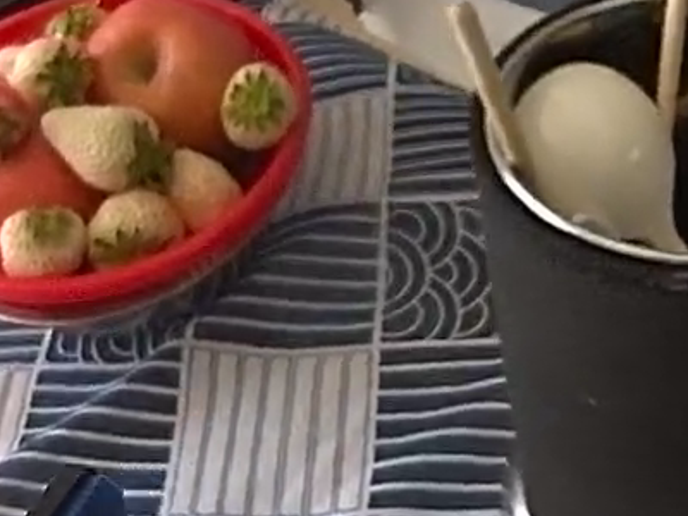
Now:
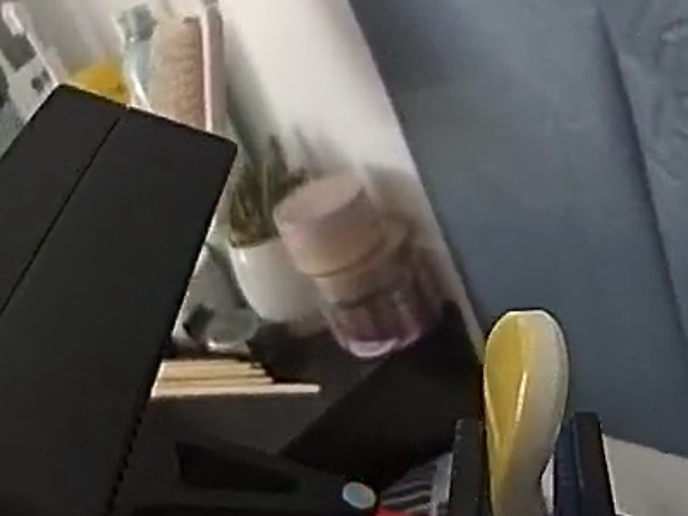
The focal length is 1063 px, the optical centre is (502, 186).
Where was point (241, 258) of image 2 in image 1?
out of view
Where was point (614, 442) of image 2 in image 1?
out of view
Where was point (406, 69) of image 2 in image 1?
out of view
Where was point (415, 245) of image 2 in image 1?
out of view
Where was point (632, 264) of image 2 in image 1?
out of view
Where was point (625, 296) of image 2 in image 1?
out of view
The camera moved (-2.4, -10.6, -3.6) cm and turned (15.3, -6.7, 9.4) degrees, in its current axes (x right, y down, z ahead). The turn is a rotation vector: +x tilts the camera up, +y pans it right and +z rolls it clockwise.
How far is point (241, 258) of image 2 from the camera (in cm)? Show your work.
Same point in image 1: out of view, so can't triangulate
Estimated depth ≈ 67.8 cm
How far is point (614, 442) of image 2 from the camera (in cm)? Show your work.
Same point in image 1: out of view, so can't triangulate
Estimated depth ≈ 62.3 cm
